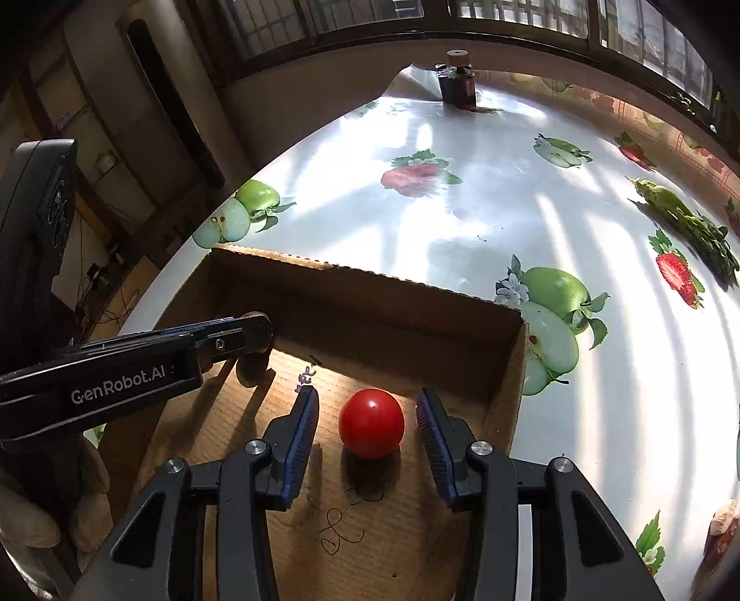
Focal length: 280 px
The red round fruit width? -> 1.1 in
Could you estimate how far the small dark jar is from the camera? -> 11.7 in
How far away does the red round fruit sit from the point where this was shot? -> 4.1 in
